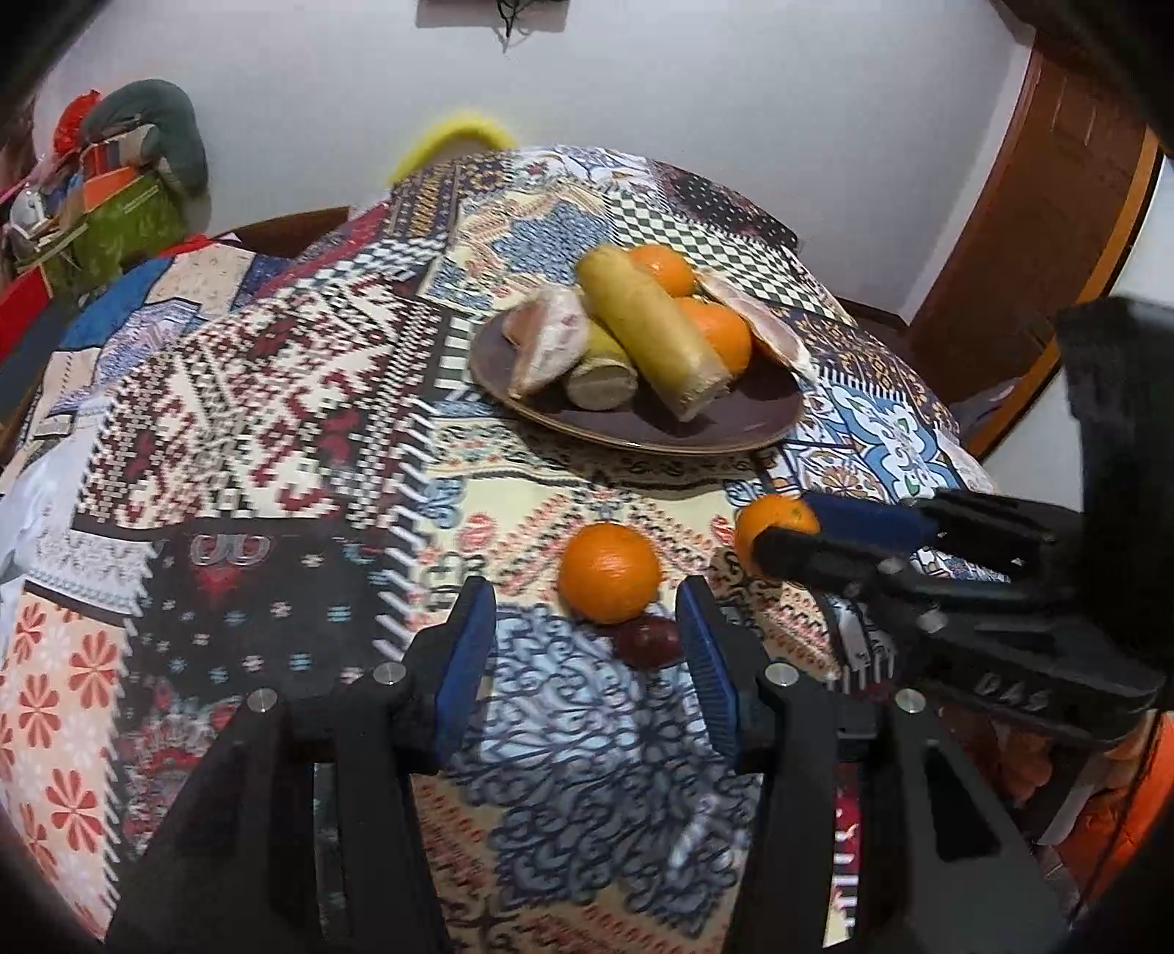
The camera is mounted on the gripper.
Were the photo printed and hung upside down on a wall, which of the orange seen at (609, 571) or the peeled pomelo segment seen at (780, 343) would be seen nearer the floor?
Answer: the peeled pomelo segment
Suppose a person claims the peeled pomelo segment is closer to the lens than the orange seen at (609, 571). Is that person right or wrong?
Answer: wrong
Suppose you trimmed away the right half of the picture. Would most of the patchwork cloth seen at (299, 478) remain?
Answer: yes
